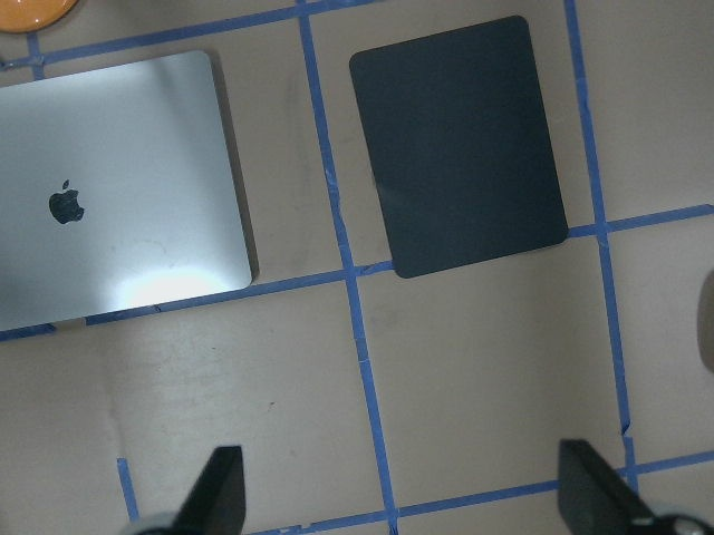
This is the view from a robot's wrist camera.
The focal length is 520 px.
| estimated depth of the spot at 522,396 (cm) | 49.8 |
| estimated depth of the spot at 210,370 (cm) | 49.2 |
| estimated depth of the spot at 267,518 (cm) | 50.7 |
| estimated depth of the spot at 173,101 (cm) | 46.4 |
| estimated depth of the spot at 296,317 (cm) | 48.8 |
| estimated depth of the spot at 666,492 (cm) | 50.9 |
